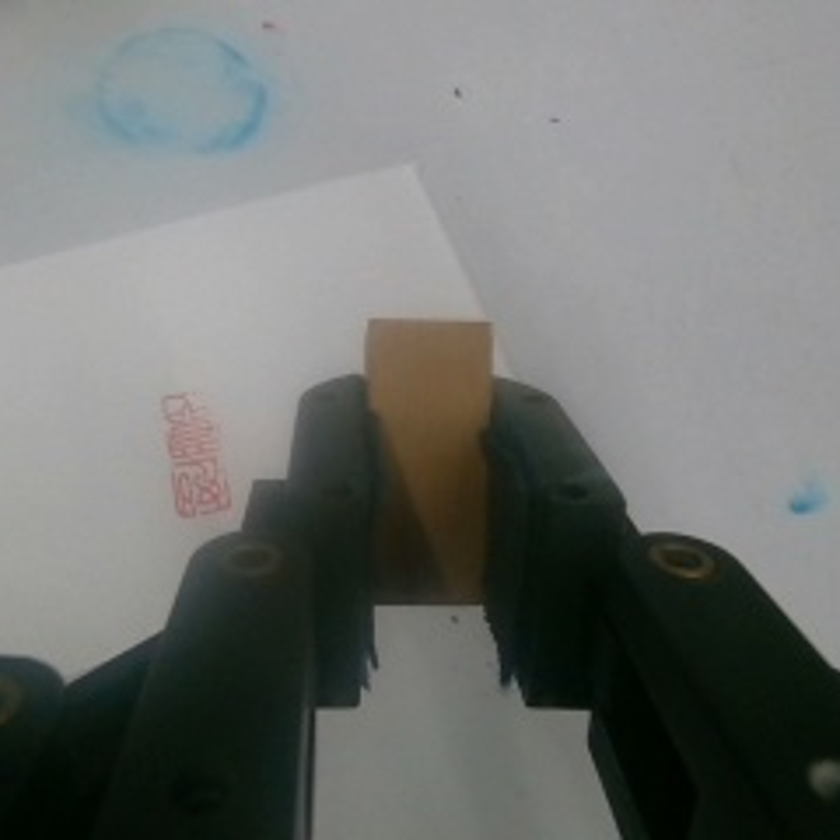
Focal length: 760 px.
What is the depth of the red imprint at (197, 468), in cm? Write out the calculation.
True size ≈ 3.1 cm
Edge pixels: (187, 392), (204, 514)
Size in the image = √((204 − 187)² + (514 − 392)²) = 123 px
Distance from the camera = focal length × true size ÷ size in the image = 760 × 3.1 ÷ 123 = 19.2 cm
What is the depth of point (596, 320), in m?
0.213
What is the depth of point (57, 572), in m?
0.176
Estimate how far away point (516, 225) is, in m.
0.219
